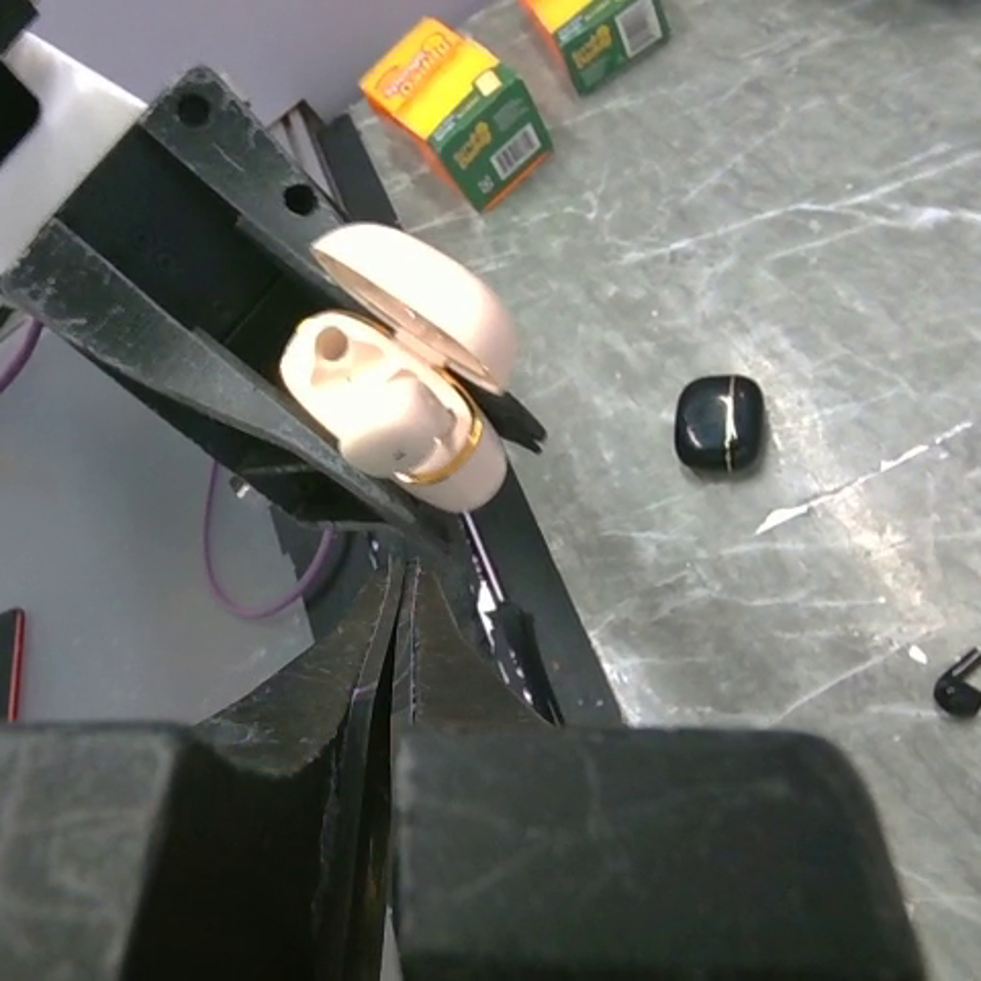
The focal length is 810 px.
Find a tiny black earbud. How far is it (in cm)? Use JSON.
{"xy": [957, 683], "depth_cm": 33.8}
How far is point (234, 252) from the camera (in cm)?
21.4
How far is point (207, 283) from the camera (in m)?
0.214
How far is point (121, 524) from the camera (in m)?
0.634
